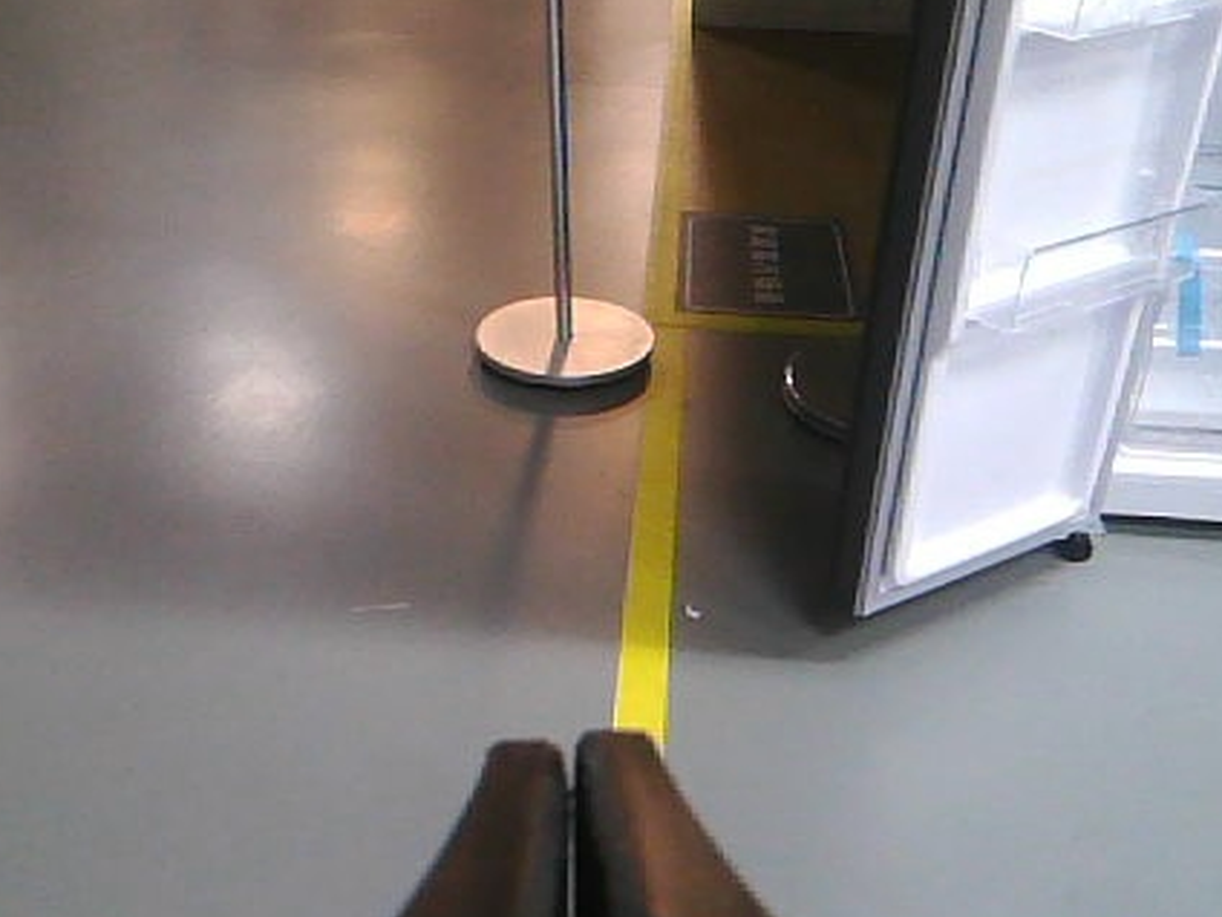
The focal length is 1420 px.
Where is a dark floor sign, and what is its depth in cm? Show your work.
Location: (750, 263)
Opposite edges: (684, 261), (846, 270)
Size in pixels = sqrt((846 - 684)**2 + (270 - 261)**2) = 162 px
Actual size ~ 27.6 cm
Distance from the camera = focal length * actual size / size in pixels = 1420 * 27.6 / 162 = 241.9 cm
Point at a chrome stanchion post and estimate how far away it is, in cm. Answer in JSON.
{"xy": [551, 341], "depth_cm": 213.5}
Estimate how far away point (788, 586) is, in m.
1.659
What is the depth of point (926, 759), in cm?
141.4
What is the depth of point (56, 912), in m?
1.244
